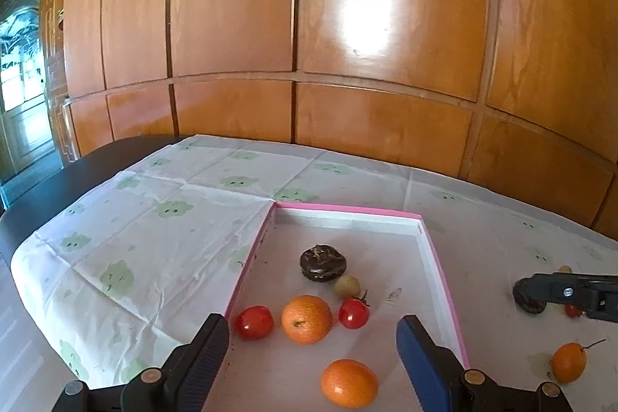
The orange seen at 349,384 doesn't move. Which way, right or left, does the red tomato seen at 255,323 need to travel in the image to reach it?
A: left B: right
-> B
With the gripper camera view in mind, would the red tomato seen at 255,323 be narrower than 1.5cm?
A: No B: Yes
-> A
